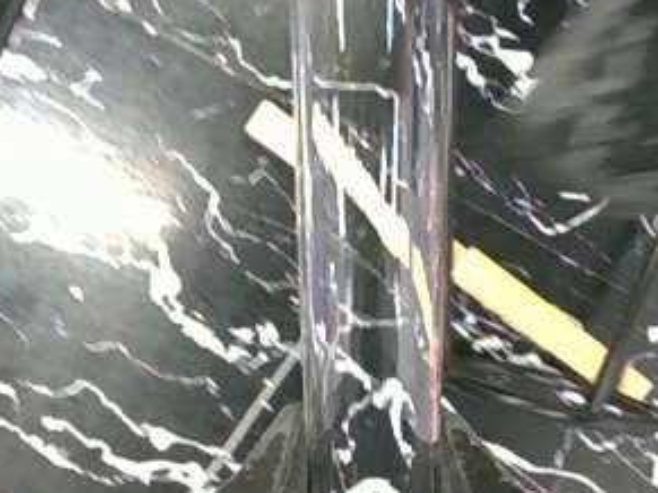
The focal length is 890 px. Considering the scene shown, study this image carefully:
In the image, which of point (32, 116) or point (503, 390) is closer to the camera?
point (32, 116)

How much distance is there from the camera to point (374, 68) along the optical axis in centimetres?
10.5

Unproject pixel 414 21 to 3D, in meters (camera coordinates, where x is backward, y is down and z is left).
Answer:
(-0.105, -0.026, -0.010)

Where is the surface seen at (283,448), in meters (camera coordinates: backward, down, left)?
(-0.120, 0.028, 0.006)

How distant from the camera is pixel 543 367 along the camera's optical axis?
13.15 inches

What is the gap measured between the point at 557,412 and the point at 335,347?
247 mm

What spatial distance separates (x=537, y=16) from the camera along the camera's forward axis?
1.065 ft

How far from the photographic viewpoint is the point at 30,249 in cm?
30.9

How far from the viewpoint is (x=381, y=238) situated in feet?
0.355

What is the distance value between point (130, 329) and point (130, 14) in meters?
0.107

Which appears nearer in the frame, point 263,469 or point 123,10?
point 263,469

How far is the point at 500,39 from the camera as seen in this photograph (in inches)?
12.74

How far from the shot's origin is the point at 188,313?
31.7 cm

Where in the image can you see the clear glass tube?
[371, 215]

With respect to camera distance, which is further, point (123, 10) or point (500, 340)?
point (500, 340)

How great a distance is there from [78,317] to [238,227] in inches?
2.51

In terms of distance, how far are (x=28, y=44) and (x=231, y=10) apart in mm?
68

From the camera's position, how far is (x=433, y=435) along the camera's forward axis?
0.118m
